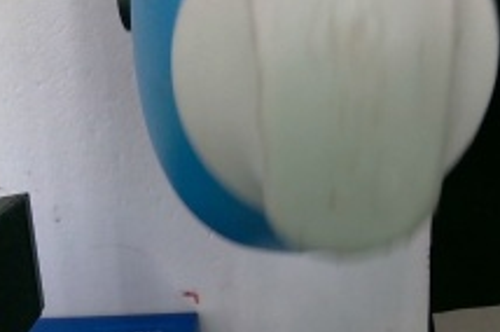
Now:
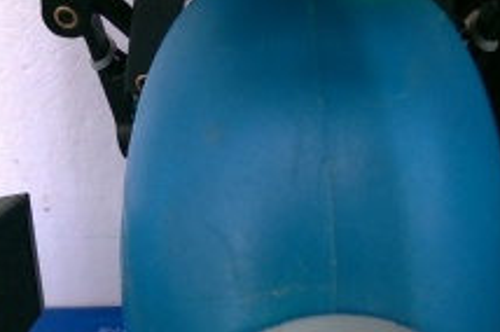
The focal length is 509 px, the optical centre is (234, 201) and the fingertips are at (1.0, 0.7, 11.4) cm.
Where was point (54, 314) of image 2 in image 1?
[61, 322]
